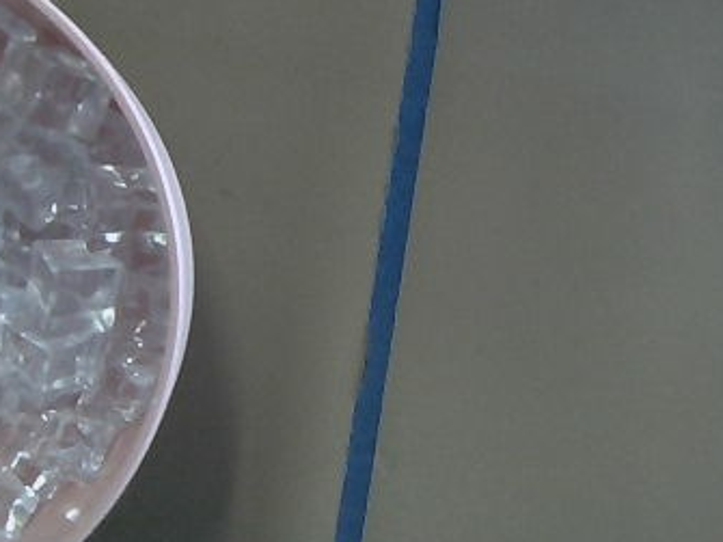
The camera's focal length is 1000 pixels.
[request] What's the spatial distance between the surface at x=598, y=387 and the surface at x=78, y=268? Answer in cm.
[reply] 18.4 centimetres
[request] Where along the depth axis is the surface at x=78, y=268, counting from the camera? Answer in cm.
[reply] 32.0 centimetres
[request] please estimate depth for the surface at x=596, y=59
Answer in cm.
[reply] 34.9 centimetres
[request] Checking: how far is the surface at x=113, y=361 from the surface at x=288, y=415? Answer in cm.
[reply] 7.7 centimetres
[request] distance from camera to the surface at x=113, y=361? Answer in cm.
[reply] 32.3 centimetres
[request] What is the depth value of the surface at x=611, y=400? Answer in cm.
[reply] 36.1 centimetres
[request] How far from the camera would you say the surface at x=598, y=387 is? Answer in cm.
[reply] 36.1 centimetres
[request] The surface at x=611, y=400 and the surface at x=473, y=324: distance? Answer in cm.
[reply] 5.8 centimetres
